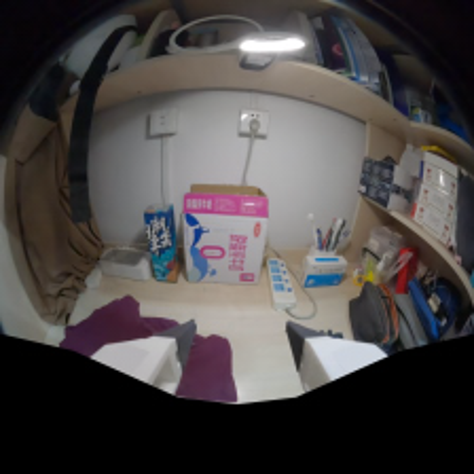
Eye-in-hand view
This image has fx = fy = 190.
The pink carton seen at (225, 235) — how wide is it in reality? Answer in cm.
21.7 centimeters

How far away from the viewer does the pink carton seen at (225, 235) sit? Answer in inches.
19.3 inches

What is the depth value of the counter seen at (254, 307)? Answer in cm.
48.3 centimeters

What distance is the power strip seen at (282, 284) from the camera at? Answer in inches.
20.7 inches

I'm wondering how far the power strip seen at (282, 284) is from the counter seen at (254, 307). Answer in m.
0.110 meters

